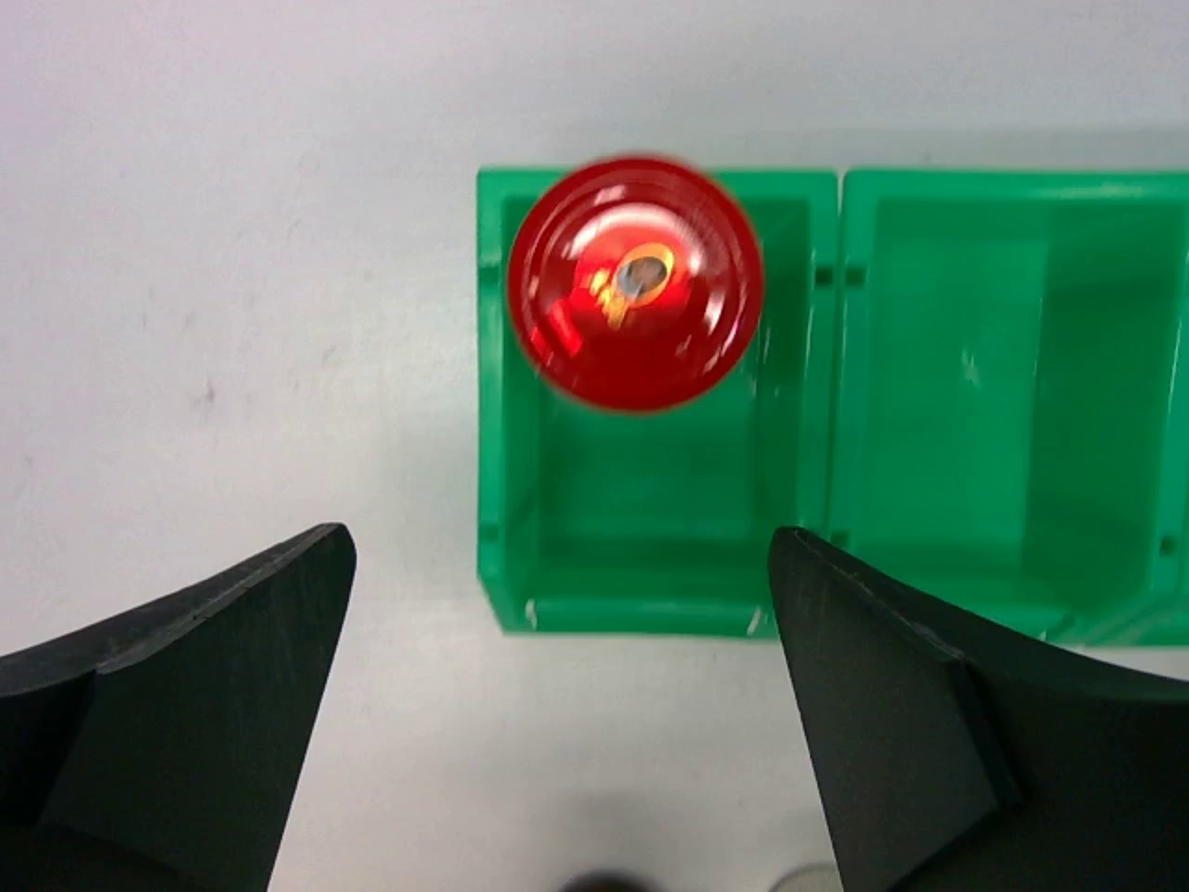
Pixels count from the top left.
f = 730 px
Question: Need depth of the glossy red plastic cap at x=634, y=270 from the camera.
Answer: roughly 182 millimeters

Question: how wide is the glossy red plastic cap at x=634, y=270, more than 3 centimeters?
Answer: yes

